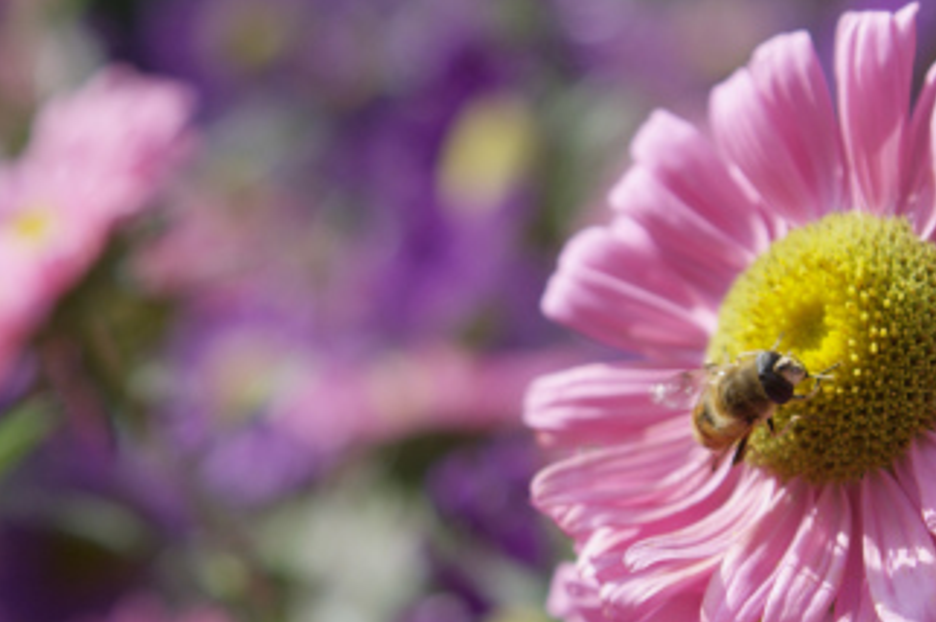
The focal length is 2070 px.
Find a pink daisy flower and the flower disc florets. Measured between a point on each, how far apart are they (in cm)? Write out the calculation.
Pink daisy flower: pixel (882, 350), depth ~ 20.4 cm
Flower disc florets: pixel (850, 341), depth ~ 20.4 cm
Gap across the image ~ 0.3 cm
Depth gap = 20.4 - 20.4 = 0.0 cm
Distance = sqrt(gap across the image**2 + depth gap**2) = sqrt(0.3**2 + 0.0**2) = 0.3 cm
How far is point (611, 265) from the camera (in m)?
0.218
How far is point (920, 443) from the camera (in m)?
0.199
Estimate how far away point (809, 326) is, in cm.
20.9
